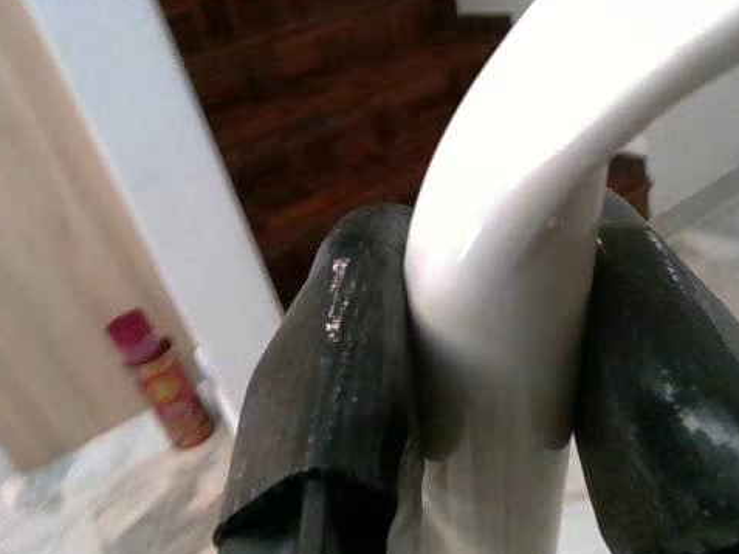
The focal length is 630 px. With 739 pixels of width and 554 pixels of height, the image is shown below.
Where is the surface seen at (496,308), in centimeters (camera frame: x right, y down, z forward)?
(1.2, 0.3, 6.1)

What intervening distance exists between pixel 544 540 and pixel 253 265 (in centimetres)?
94.7

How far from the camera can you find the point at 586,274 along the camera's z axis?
6.3cm

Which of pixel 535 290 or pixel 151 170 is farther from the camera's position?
pixel 151 170

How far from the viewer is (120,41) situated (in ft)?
2.746

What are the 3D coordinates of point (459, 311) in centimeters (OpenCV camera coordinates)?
(0.9, 0.3, 6.3)

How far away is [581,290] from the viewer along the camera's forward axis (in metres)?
0.064

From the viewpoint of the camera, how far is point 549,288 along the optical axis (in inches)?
2.38

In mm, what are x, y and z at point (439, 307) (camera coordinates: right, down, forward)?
(7, 3, 64)

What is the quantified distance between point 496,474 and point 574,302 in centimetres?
2.7

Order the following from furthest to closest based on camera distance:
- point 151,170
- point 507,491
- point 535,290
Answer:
point 151,170 > point 507,491 > point 535,290

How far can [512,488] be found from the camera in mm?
81

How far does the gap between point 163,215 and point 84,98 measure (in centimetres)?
18.8

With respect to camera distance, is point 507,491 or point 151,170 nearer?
point 507,491

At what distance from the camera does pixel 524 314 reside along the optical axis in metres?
0.061

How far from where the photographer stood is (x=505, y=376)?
0.217ft

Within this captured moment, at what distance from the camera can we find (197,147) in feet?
3.001

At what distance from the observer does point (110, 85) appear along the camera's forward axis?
850 mm

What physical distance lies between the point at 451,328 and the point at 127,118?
0.900 metres

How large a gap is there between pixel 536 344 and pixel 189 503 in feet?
4.188

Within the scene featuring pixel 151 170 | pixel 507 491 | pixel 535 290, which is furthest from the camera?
pixel 151 170

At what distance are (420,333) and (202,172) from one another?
2.965 feet
